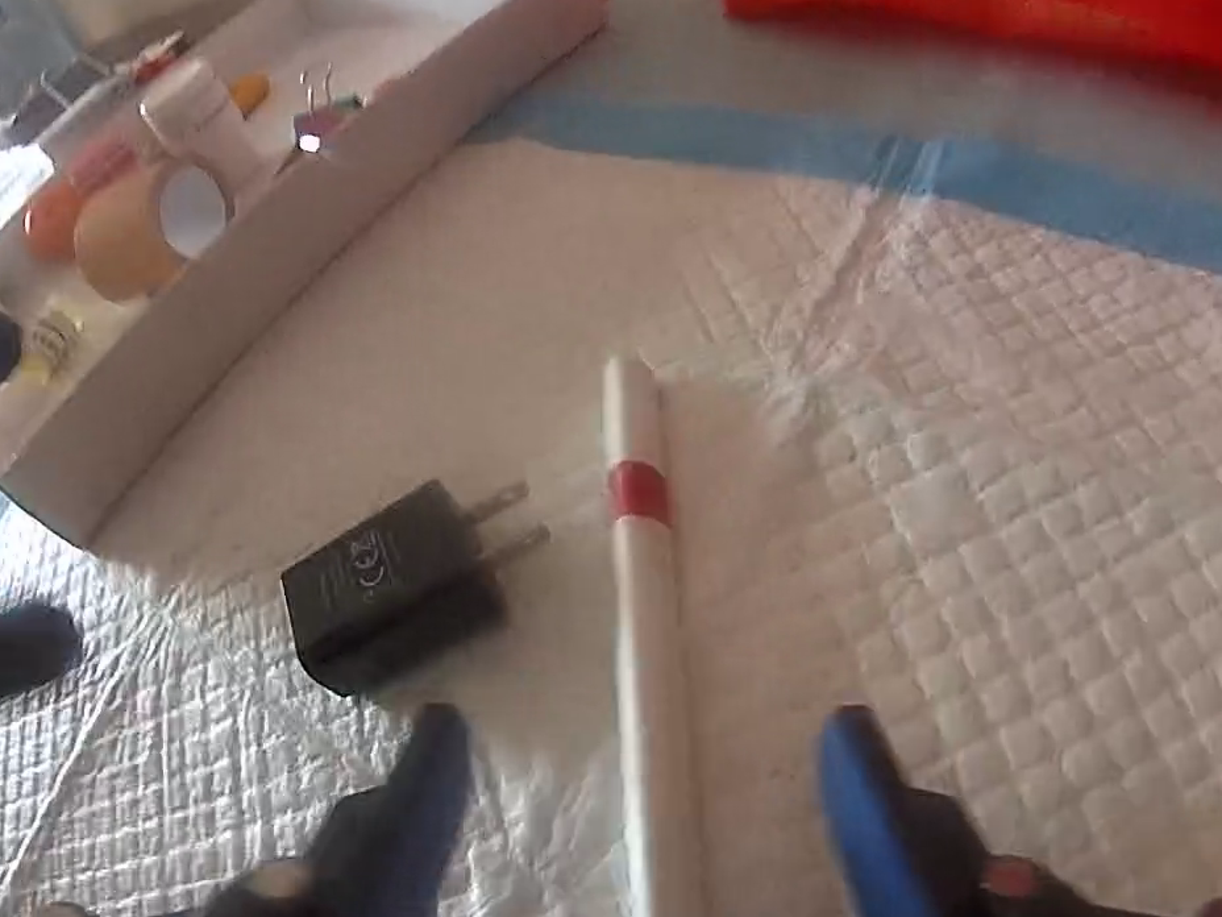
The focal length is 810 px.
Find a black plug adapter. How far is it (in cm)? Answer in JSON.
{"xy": [400, 585], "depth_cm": 15.1}
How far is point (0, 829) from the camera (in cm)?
16.5
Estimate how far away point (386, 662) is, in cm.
15.7
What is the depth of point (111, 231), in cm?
24.1
